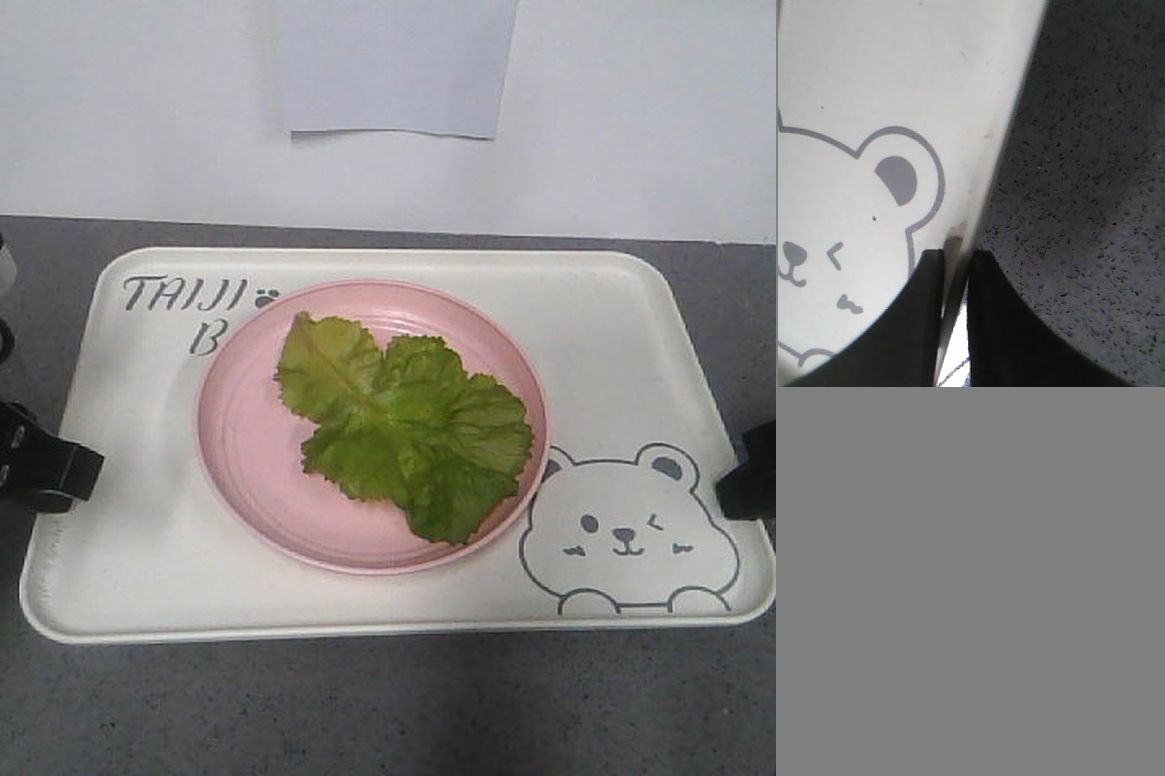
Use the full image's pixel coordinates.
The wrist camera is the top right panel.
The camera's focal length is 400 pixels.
extra camera distance the spot at pixel <781, 273> compared to the spot at pixel <1022, 65> - 3.1 cm
the spot at pixel <933, 244> → the winking bear drawing at <797, 234> length - 5.5 cm
closer to camera (the spot at pixel <1024, 246> vs the winking bear drawing at <797, 234>) - the winking bear drawing at <797, 234>
range to the spot at pixel <779, 263> - 15.0 cm
range to the spot at pixel <933, 244> - 12.8 cm
farthest of the spot at pixel <974, 265> and the spot at pixel <1006, 364> - the spot at pixel <974, 265>
distance from the spot at pixel <1022, 65> to the spot at pixel <974, 265> - 6.1 cm
